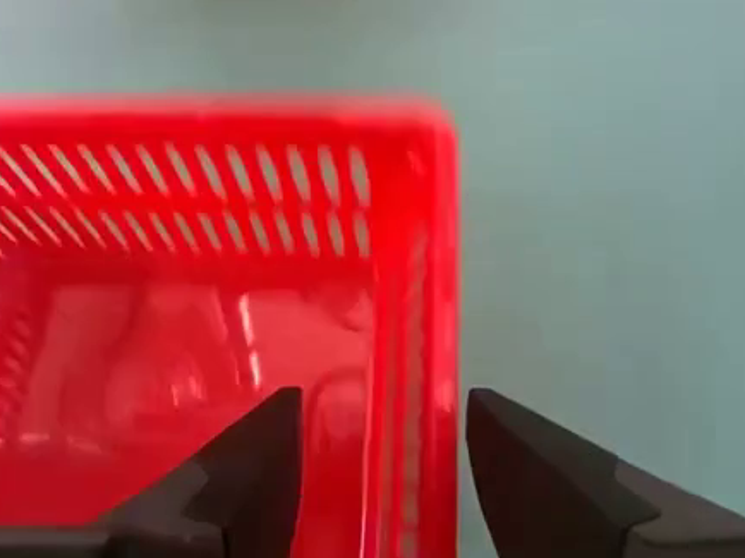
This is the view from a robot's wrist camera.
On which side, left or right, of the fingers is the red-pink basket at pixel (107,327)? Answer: Left
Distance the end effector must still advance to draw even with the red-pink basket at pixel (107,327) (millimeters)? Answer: 57 mm
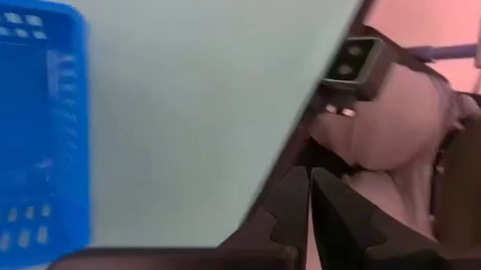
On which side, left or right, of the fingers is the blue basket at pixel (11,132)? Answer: Left
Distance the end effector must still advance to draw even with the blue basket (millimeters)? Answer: 70 mm
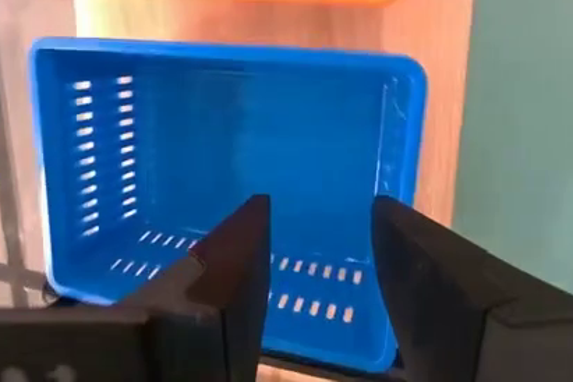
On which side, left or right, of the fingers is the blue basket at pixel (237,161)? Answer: Left
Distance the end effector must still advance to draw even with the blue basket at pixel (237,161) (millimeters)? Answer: 134 mm
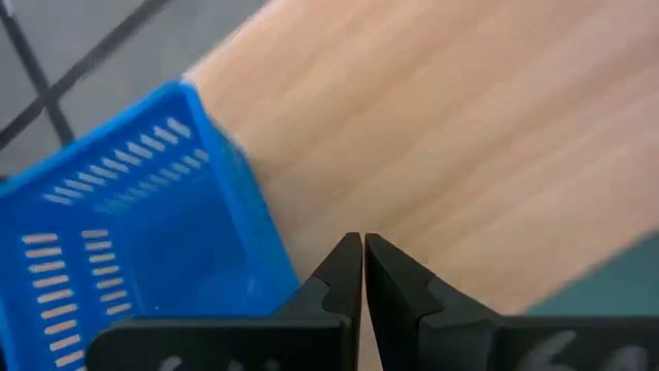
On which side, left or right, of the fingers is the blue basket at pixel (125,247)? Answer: Left
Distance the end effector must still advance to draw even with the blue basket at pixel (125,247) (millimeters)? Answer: 77 mm
